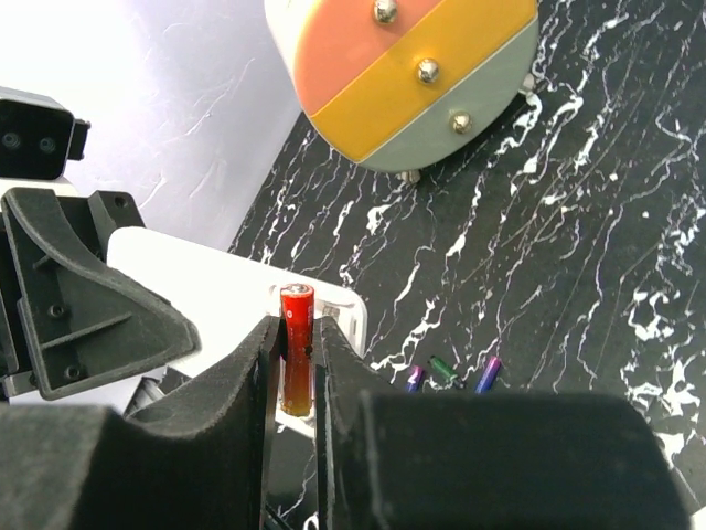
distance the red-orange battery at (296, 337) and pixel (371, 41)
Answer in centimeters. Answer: around 35.5 cm
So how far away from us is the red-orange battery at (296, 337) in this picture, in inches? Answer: around 5.6 in
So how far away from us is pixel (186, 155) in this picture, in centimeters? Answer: around 69.9 cm
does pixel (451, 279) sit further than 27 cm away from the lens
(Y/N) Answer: Y
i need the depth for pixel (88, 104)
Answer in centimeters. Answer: around 59.0 cm
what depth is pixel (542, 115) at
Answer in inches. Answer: around 20.6 in
